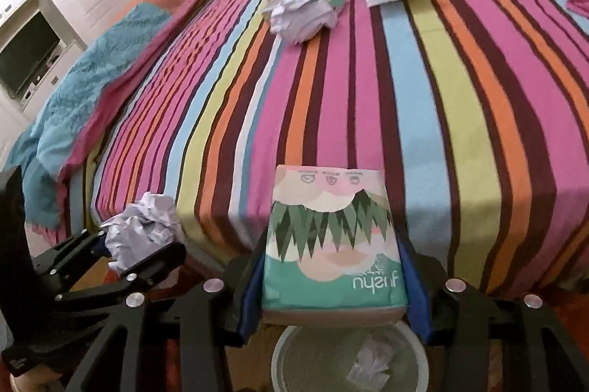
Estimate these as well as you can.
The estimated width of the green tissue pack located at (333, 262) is 50 millimetres.
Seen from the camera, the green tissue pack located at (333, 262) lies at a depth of 94 millimetres.
